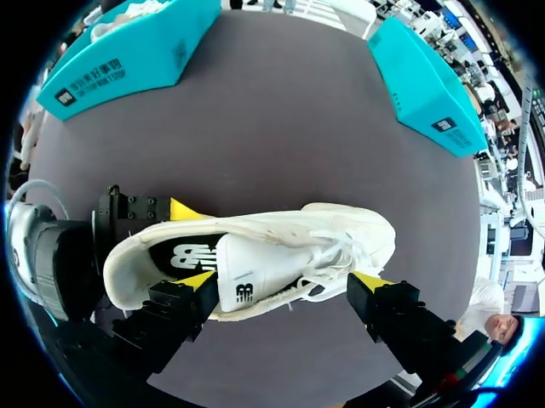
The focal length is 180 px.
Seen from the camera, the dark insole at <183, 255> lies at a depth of 0.142 m.
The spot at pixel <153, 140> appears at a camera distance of 0.177 m.
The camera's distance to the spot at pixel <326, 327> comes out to 0.214 m.
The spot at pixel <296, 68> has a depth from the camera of 0.236 m.
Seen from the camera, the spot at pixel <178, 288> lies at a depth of 0.072 m.
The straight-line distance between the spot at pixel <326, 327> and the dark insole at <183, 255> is 0.214 m.
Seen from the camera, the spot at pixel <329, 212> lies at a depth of 0.167 m.
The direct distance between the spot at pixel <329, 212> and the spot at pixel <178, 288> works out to 0.140 m.
